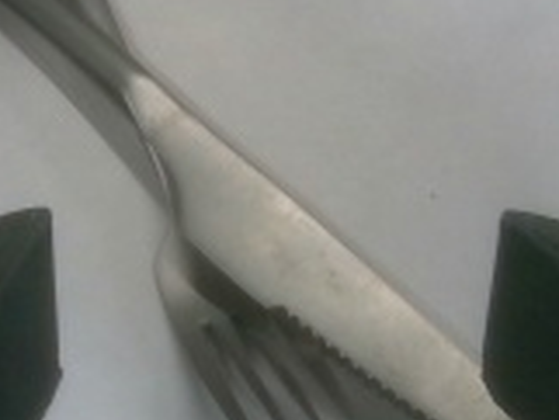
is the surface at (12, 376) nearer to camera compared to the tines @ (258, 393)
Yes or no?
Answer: Yes.
